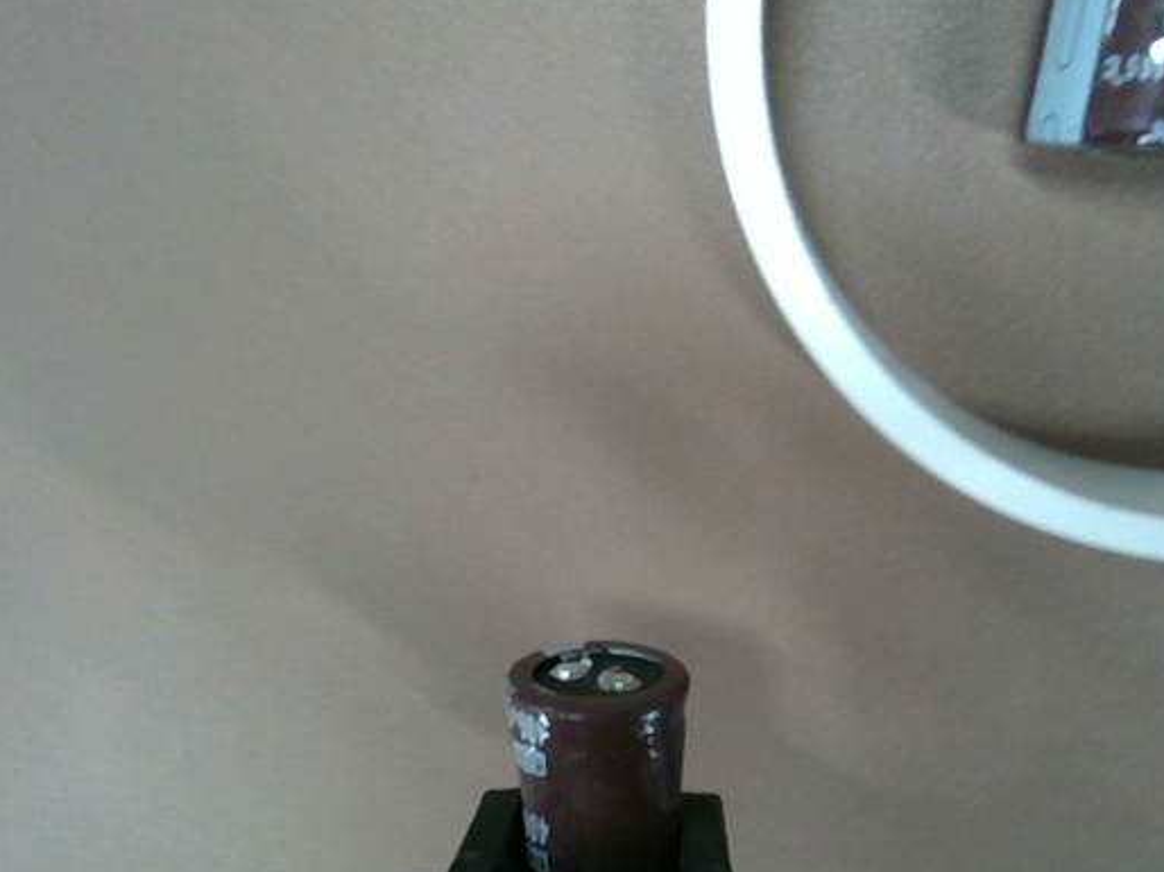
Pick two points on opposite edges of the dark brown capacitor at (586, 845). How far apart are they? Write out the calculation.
Physical size ≈ 2.5 cm
Edge pixels: (526, 845), (680, 845)
Size in the image = 680 - 526 = 154 px
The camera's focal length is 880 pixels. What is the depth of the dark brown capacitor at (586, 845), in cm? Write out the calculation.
Distance = focal length · physical size / size in the image = 880 · 2.5 / 154 = 14.3 cm
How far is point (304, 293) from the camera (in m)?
0.174
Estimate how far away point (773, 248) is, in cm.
13.2
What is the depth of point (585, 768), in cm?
13.1
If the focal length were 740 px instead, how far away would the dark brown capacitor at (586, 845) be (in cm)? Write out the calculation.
Distance = focal length · physical size / size in the image = 740 · 2.5 / 154 = 12.0 cm
